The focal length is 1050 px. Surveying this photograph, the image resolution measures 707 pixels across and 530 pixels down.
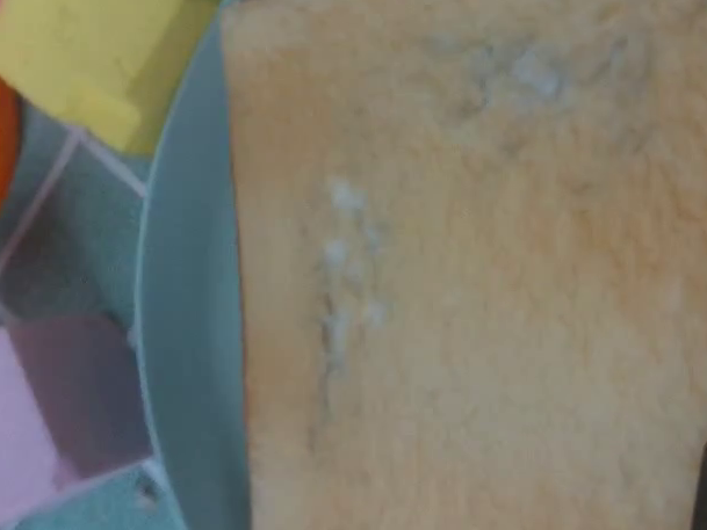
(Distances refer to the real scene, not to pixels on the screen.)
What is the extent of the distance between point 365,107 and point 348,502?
0.062 m

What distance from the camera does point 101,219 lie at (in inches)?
9.94

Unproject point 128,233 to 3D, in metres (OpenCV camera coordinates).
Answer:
(-0.052, -0.007, 0.248)

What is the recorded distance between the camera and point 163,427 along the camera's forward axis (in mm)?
213

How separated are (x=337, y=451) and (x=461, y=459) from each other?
0.077ft

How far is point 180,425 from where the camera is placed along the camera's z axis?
0.710ft

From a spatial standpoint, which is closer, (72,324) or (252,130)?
(252,130)

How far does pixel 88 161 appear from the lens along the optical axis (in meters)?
0.253

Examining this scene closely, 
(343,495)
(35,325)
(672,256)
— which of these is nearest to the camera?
(672,256)

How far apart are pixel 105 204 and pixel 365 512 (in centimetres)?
11.9

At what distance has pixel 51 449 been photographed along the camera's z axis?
0.210 metres

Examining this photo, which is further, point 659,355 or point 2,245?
point 2,245

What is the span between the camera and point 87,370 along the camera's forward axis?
22.8cm

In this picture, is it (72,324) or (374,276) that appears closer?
(374,276)

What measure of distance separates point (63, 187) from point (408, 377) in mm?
131

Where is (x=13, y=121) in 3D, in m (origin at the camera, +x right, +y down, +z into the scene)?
(-0.078, -0.033, 0.246)

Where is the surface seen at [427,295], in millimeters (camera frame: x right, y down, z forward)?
(11, 4, 154)

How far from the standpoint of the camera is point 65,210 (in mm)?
257

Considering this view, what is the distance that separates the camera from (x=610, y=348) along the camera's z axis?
0.445 ft

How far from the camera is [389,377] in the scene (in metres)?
0.159

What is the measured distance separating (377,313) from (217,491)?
75 millimetres

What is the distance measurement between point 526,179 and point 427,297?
24 millimetres

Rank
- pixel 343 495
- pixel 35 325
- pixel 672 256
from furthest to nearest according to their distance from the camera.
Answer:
pixel 35 325 > pixel 343 495 > pixel 672 256
